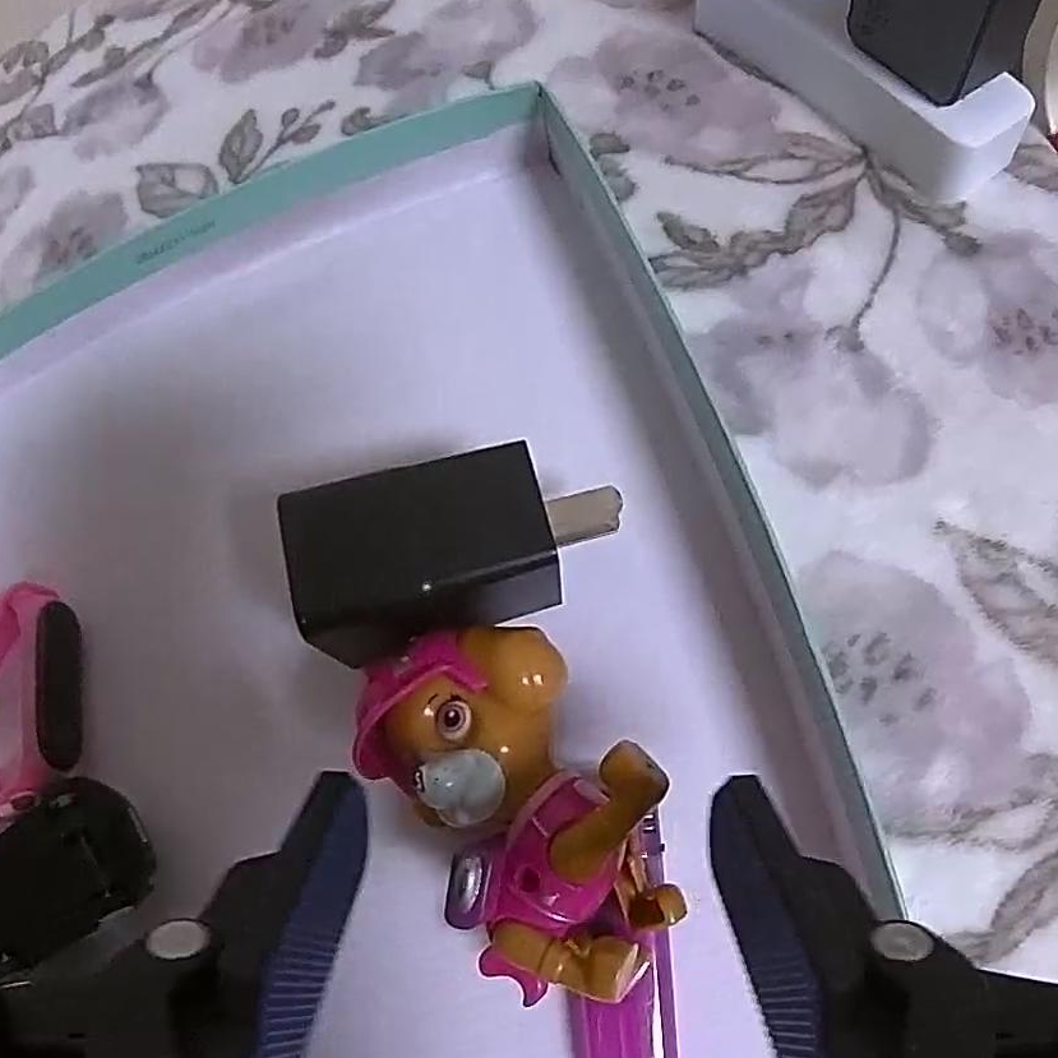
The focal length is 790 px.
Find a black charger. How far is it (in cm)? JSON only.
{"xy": [421, 558], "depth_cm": 14.4}
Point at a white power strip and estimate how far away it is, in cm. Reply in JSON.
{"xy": [819, 63], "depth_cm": 19.3}
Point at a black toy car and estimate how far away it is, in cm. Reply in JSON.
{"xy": [64, 864], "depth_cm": 15.5}
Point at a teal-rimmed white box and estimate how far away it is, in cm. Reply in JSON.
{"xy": [609, 226], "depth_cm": 18.1}
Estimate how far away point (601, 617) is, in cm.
17.8
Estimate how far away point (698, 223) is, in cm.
20.4
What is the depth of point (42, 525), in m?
0.205
